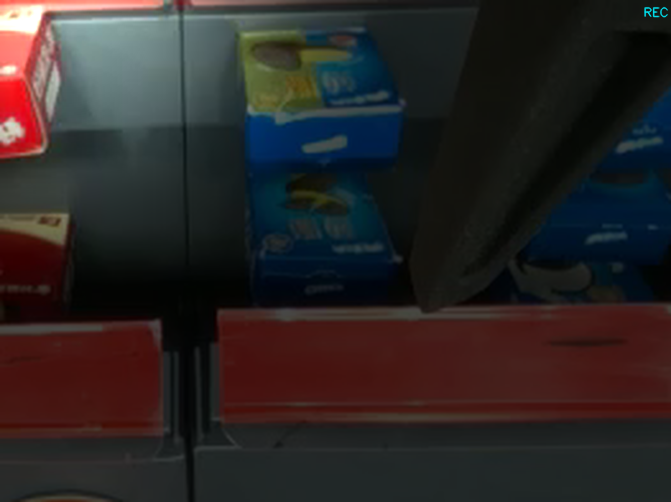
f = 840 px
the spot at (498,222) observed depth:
0.11 metres
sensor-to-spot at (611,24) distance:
0.08 metres
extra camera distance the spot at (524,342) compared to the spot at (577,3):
0.23 metres
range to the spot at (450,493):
0.32 metres
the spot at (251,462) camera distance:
0.29 metres
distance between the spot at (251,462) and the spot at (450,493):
0.08 metres
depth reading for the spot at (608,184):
0.63 metres
